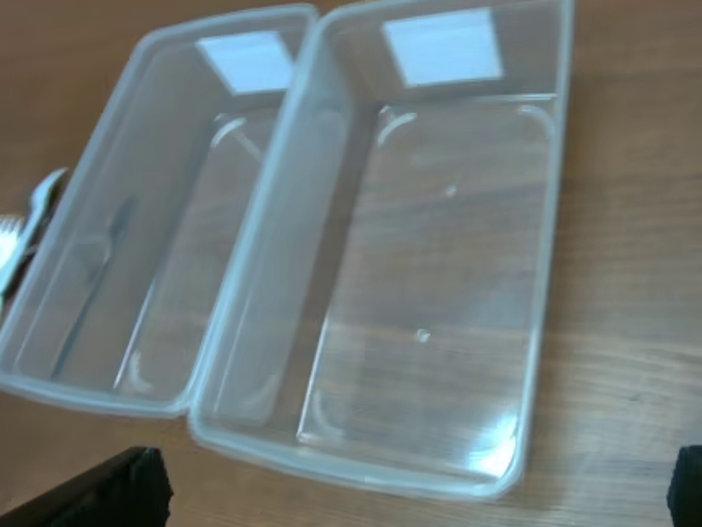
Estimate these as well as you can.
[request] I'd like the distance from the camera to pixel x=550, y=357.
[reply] 32.6 cm
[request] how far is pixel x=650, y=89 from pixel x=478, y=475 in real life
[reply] 30.6 cm
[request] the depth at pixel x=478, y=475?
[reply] 31.4 cm
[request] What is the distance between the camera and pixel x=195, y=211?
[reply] 52.6 cm
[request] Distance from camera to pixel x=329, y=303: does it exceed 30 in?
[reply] No
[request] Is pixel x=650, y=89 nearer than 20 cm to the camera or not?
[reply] No
